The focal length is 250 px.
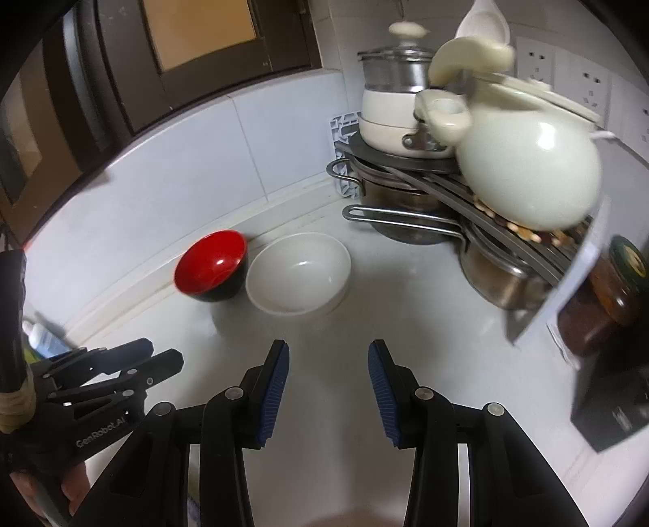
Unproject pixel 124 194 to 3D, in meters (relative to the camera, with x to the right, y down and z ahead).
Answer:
(-0.294, -0.120, 0.257)

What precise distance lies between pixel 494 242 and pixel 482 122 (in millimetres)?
118

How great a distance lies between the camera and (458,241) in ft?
1.081

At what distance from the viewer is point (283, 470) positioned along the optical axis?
0.179m

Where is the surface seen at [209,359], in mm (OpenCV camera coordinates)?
(-144, 99, 269)

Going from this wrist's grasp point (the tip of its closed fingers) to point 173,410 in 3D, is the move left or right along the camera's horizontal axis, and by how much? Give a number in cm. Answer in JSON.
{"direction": "left", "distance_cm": 5.3}

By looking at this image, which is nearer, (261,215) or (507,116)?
(507,116)

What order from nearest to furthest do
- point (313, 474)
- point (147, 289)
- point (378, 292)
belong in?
point (313, 474) → point (378, 292) → point (147, 289)

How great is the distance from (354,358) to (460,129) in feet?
0.726

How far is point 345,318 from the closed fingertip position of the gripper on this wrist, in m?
0.153

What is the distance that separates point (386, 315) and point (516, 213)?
6.88 inches

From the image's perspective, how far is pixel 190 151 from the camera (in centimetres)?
27.8

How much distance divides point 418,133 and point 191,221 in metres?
0.342

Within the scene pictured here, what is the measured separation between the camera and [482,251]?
212 millimetres

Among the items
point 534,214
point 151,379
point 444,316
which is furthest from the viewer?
point 444,316

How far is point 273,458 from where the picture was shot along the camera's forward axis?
0.615 ft

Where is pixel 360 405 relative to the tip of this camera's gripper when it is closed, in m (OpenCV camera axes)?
(0.029, 0.084, 0.084)

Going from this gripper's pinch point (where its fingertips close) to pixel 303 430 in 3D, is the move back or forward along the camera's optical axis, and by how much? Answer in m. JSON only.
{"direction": "forward", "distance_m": 0.075}

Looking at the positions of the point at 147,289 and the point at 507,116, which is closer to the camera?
the point at 507,116

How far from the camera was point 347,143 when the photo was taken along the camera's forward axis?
0.348 m

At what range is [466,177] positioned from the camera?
186mm

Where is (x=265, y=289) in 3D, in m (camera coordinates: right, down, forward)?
(-0.077, 0.014, 0.299)

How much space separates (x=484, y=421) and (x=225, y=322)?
304 millimetres

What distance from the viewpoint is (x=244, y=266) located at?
11.82 inches

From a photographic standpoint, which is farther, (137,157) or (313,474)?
(137,157)

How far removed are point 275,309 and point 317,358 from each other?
70 millimetres

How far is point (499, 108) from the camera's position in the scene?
11.2cm
